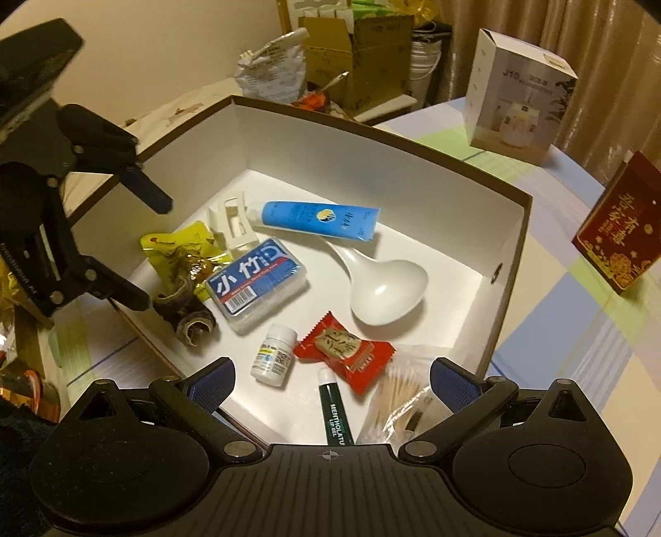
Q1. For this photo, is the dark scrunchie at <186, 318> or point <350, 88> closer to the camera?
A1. Should be the dark scrunchie at <186, 318>.

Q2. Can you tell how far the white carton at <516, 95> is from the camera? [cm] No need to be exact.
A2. It's about 31 cm away.

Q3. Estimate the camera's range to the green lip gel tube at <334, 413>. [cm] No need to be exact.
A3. Estimated at 22 cm.

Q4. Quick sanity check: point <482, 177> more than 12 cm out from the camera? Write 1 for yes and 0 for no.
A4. 1

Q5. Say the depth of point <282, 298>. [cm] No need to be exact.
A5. Close to 28 cm.

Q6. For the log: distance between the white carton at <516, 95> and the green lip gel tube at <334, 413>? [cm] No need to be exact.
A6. Close to 46 cm.

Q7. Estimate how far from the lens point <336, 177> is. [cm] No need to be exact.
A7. It's 32 cm away.

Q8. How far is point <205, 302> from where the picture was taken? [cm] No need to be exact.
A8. The depth is 29 cm.

